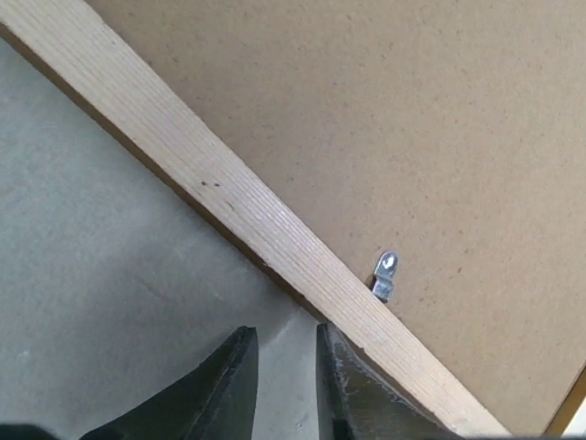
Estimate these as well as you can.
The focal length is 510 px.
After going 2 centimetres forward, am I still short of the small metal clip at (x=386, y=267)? Yes
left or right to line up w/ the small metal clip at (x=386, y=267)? Right
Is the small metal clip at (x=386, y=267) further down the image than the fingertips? No
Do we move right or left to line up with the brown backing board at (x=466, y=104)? Right
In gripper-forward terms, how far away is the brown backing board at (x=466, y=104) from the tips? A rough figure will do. Roughly 7 centimetres
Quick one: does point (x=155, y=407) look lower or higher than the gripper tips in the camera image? Lower
